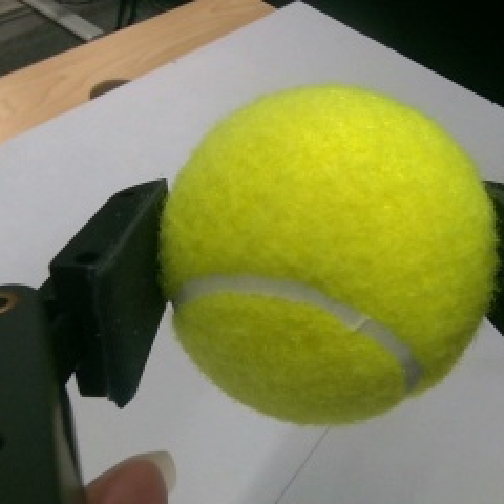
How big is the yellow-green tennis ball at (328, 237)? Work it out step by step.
Actual span ≈ 5.4 cm
Opposite edges: (328, 87), (328, 423)
Span in pixels = 423 - 87 = 336 px
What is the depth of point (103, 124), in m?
0.35
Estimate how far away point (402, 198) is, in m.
0.06
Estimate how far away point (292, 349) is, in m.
0.06
